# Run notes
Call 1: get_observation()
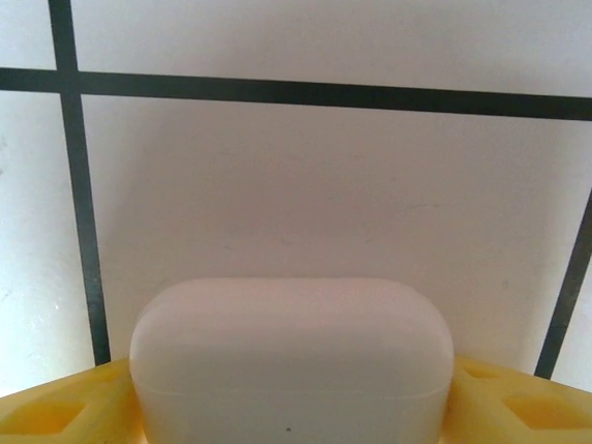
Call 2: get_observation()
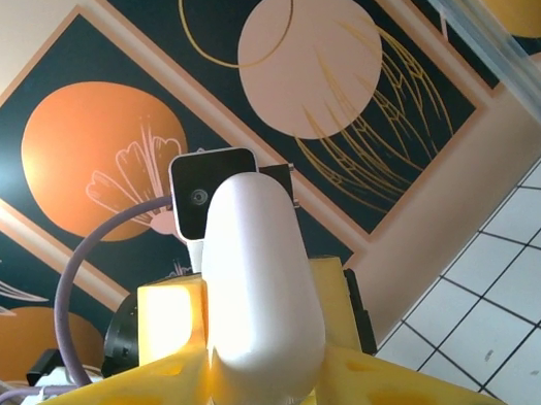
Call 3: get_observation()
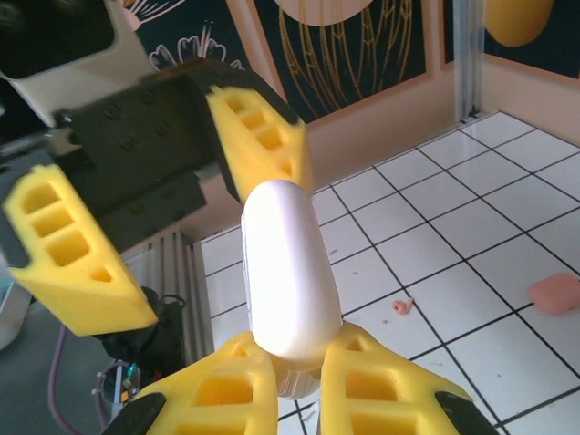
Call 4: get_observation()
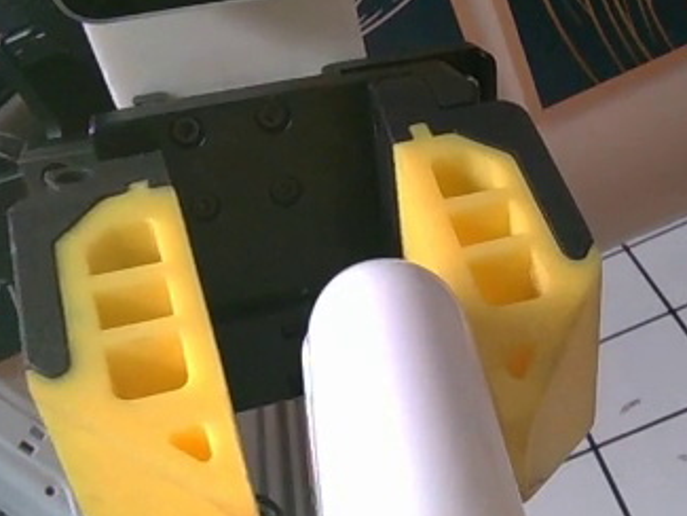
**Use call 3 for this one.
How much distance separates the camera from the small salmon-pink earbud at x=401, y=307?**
0.491 m

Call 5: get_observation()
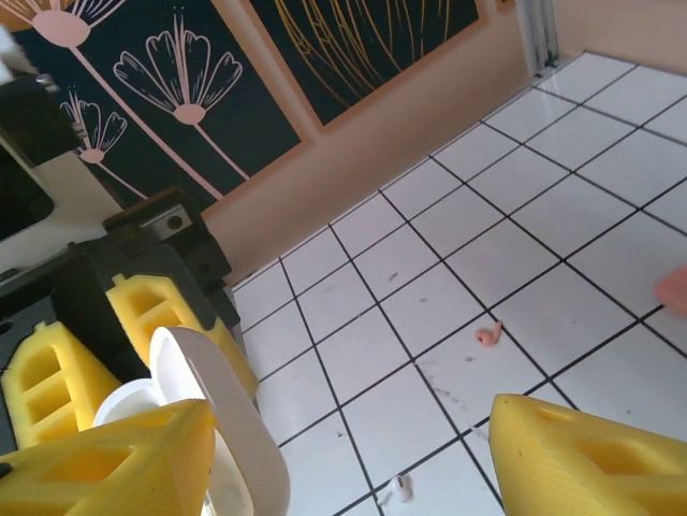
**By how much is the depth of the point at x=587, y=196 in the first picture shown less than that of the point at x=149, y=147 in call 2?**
0.594 m

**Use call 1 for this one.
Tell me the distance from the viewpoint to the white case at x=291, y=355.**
0.068 m

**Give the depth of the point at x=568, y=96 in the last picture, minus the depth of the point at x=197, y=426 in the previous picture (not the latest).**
0.522 m

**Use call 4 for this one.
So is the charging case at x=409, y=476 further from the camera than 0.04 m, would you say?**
yes

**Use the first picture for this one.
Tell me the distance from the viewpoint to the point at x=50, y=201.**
0.079 m

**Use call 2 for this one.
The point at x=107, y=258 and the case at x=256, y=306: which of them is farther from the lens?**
the point at x=107, y=258

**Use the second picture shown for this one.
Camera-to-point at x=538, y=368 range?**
0.462 m

